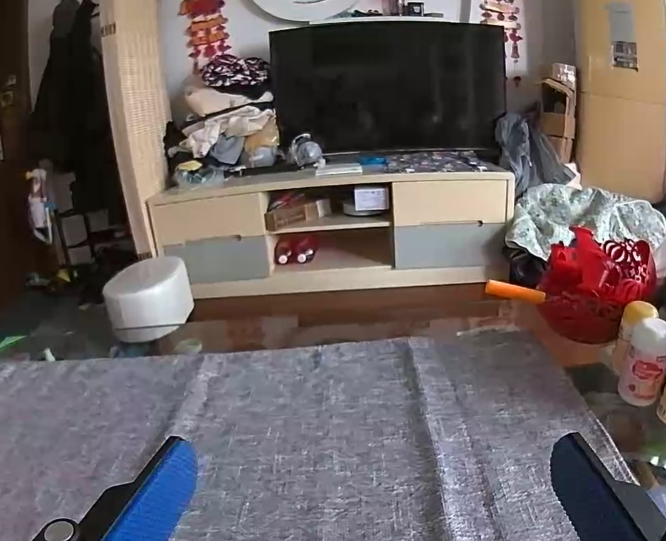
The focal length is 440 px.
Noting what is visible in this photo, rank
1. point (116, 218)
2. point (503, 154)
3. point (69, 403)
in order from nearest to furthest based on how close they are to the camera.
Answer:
1. point (69, 403)
2. point (503, 154)
3. point (116, 218)

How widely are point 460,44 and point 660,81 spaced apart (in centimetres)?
94.4

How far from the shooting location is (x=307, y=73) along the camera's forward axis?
6.222ft

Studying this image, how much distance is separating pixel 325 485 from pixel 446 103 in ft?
6.243

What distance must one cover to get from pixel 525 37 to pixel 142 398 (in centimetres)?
226.8

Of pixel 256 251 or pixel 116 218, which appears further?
pixel 116 218

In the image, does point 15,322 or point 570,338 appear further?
point 15,322

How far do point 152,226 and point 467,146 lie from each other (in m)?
1.467

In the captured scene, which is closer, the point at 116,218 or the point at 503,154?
the point at 503,154

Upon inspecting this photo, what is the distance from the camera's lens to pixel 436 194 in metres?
1.658

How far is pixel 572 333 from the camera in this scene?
1.854 feet

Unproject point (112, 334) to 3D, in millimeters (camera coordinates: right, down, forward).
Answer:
(-893, 235, 1595)

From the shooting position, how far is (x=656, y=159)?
1.490 metres

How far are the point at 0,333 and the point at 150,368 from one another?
6.018ft

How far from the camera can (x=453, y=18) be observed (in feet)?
6.162

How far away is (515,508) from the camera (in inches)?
13.13

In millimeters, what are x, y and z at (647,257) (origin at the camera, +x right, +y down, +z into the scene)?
(448, -31, 512)

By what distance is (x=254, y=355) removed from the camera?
0.643 meters

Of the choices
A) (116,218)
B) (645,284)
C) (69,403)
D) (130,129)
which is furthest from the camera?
(116,218)

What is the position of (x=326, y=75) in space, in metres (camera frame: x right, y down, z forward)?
(-0.042, -0.910, 1.899)

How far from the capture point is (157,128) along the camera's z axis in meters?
1.839

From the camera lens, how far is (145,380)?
59.9 centimetres

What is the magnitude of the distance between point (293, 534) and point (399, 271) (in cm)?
148.6
